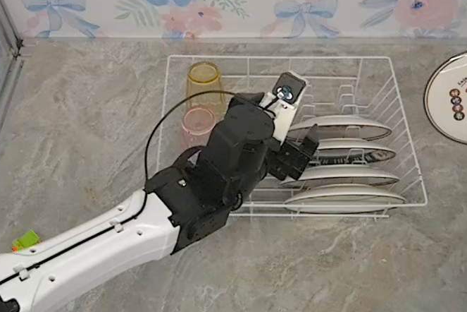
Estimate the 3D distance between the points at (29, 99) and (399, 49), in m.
0.84
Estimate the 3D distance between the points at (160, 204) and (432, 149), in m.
0.69
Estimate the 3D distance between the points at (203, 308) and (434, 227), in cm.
43.5
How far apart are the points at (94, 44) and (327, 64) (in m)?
0.54
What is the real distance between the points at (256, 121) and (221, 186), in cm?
8.1
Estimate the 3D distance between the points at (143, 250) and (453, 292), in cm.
59.5
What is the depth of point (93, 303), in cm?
86.1
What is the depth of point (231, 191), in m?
0.61
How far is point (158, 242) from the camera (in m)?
0.53
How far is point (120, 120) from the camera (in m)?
1.09
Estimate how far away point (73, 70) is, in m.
1.18
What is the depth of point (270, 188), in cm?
99.6
